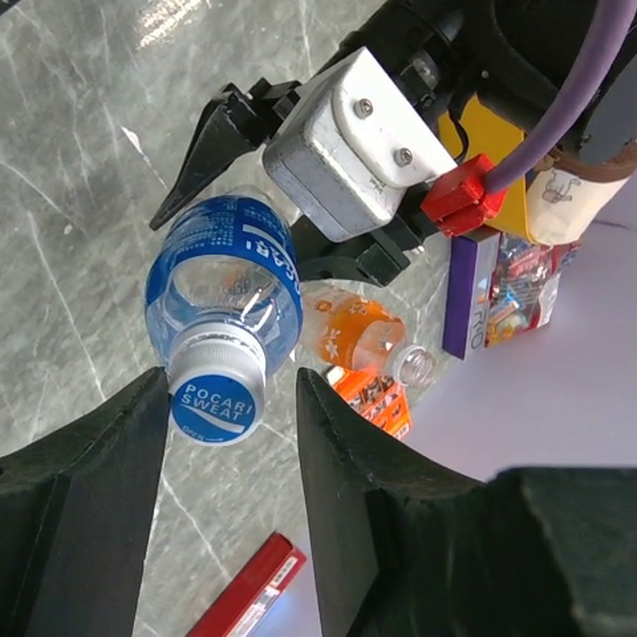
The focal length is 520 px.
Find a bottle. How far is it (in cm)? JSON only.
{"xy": [222, 295], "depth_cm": 17.7}
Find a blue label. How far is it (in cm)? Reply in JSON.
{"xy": [214, 410], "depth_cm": 15.0}
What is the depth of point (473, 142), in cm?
55.3
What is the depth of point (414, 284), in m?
0.69
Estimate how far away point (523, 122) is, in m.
0.21
